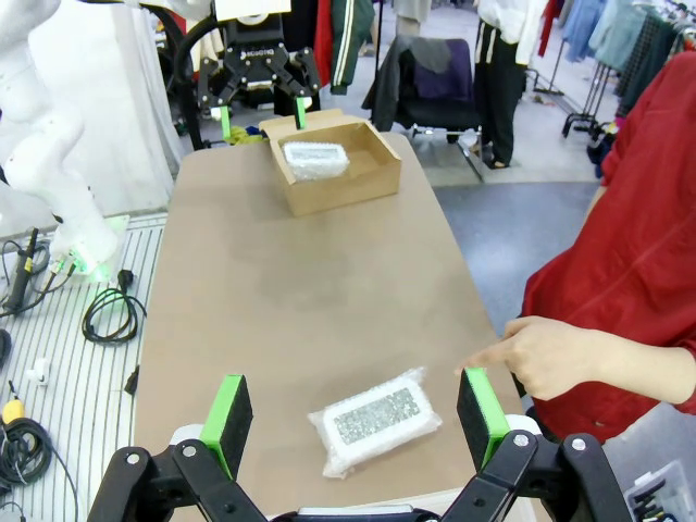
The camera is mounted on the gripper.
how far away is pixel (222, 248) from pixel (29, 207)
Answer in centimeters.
176.0 cm
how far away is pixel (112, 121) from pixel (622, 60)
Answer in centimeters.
318.4 cm
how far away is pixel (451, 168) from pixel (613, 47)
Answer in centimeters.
152.2 cm
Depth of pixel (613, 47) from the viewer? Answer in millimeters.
1956 mm
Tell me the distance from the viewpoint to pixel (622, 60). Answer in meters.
2.017 m
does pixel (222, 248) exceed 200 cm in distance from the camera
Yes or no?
No
